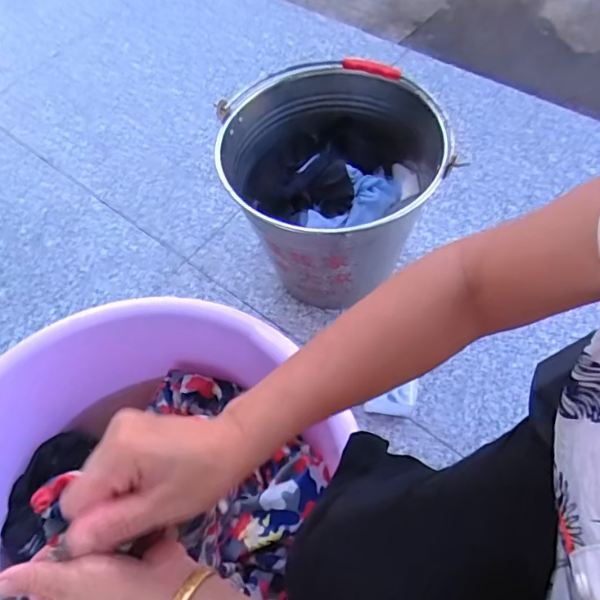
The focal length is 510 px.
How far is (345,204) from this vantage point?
29.90 inches

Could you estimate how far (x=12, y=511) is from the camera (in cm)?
72.8

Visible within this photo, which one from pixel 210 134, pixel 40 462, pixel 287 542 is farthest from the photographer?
pixel 210 134

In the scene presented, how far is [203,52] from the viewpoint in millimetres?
1260

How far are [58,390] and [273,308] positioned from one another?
374 mm

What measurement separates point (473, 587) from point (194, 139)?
996mm

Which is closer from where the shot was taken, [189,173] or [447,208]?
[447,208]

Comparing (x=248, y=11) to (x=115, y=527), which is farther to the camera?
(x=248, y=11)

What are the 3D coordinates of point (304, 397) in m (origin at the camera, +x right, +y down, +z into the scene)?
(0.002, 0.062, 0.327)

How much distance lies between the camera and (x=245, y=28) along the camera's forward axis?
1.29 m

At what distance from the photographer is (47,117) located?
118.9 cm

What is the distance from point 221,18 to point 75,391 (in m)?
1.03

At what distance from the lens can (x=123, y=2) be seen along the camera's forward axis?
4.572 ft

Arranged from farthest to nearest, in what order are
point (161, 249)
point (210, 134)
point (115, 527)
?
point (210, 134) > point (161, 249) > point (115, 527)

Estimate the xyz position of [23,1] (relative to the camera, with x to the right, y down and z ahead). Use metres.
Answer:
(-0.778, -0.839, 1.406)

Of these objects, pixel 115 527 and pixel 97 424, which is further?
pixel 97 424

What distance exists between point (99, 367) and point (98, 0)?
1.15 m

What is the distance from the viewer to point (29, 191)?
1.09 meters

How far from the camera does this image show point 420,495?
17.18 inches

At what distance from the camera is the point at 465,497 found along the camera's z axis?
0.43m

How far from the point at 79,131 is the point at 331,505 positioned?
41.32 inches

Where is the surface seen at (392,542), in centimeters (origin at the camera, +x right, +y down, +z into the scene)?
(7.7, 20.3, 43.0)

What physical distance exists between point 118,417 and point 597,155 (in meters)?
1.07
